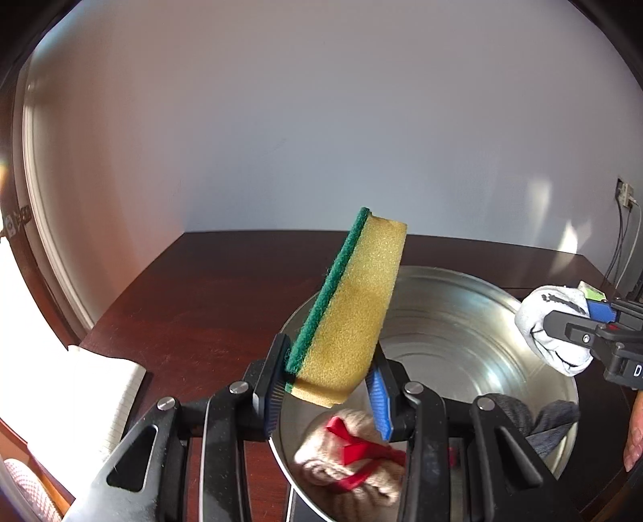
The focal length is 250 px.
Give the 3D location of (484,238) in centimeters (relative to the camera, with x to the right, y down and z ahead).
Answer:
(37.9, -9.1, 48.8)

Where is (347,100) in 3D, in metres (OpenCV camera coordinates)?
(0.044, -0.318, 0.360)

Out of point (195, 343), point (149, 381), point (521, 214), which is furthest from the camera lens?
point (521, 214)

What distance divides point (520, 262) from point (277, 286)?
498mm

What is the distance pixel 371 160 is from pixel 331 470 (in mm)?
463

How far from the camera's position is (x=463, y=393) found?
0.19 metres

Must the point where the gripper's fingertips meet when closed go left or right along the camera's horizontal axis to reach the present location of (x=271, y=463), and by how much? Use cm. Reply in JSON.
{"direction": "left", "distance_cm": 4.1}

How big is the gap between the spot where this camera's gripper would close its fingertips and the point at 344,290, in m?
0.04

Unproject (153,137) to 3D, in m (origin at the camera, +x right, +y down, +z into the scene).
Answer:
(-0.378, -0.312, 0.390)

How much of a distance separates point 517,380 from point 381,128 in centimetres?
44.2

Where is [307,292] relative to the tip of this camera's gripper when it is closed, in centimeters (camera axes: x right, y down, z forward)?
(-2.2, -1.3, 21.2)

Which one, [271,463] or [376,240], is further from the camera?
[271,463]

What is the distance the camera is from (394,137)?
1.289ft

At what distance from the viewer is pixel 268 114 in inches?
14.95

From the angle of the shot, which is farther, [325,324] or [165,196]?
[165,196]

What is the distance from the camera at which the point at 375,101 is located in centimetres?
35.7

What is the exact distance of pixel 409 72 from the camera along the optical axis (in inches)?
12.43

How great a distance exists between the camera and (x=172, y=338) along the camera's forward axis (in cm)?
26.3

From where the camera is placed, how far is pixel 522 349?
19.2 cm

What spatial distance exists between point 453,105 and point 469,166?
0.429 feet

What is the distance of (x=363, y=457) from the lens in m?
0.11

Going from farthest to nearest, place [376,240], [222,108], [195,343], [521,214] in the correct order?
[521,214]
[222,108]
[195,343]
[376,240]

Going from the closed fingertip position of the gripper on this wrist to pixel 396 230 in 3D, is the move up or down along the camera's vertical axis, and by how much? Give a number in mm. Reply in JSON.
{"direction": "up", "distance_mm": 62}

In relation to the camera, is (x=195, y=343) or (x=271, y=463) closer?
(x=271, y=463)

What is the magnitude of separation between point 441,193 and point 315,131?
0.28 metres

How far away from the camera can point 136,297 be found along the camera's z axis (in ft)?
1.08

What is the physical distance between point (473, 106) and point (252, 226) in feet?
1.75
